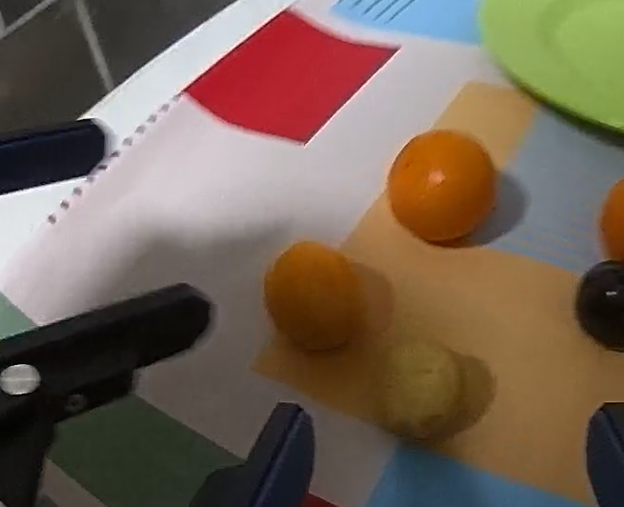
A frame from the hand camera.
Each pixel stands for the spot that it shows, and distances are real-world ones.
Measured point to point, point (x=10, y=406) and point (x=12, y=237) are 19.4 centimeters apart.
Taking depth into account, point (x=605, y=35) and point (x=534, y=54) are 6.0 centimeters apart.
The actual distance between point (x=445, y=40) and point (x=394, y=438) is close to 23.5 centimeters.
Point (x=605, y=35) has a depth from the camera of 28.3 centimeters.
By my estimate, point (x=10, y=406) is 9.8 centimeters from the camera.
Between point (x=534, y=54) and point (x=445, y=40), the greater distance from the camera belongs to point (x=445, y=40).
